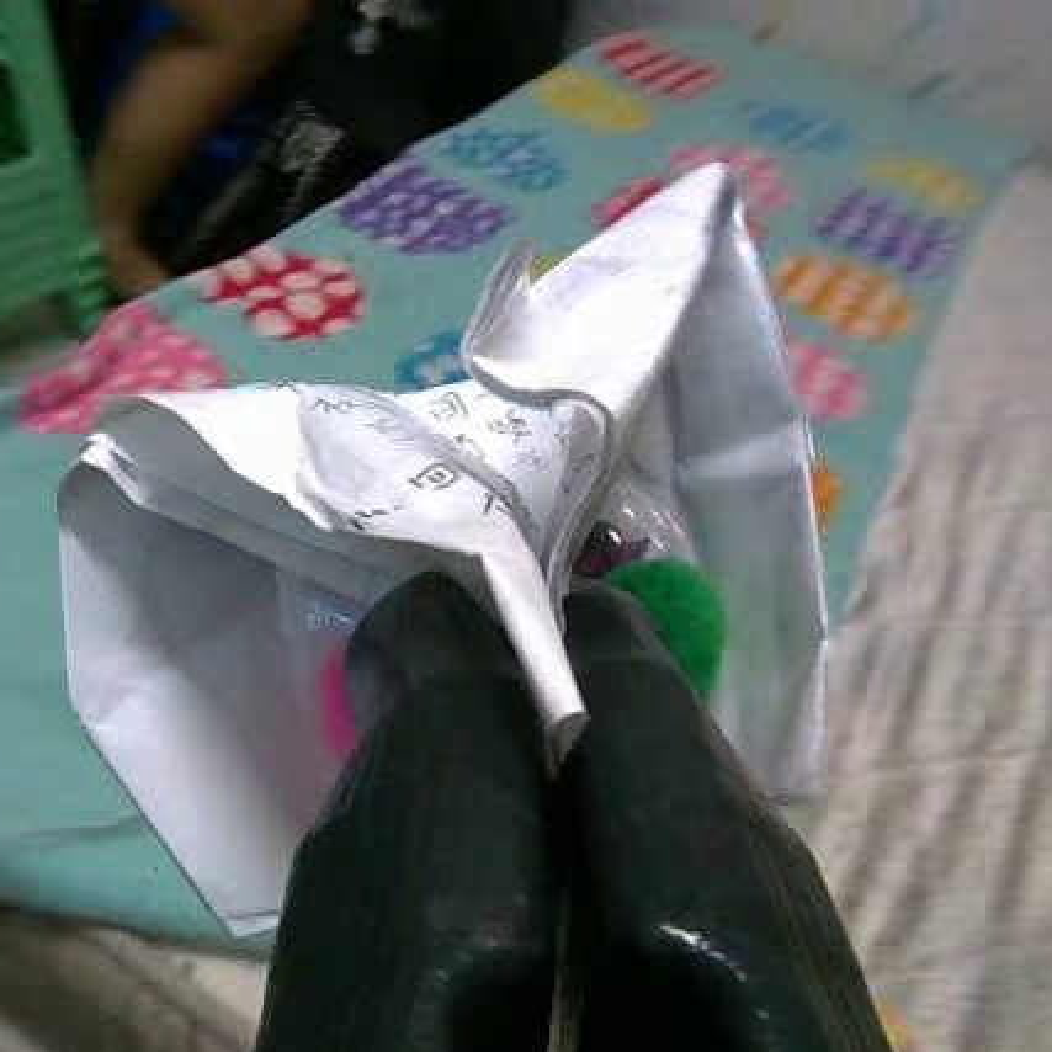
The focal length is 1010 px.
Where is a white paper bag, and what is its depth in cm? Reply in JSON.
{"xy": [627, 392], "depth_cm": 11.0}
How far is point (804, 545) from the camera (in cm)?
13.2
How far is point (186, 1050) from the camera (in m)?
0.357
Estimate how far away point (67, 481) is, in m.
0.109
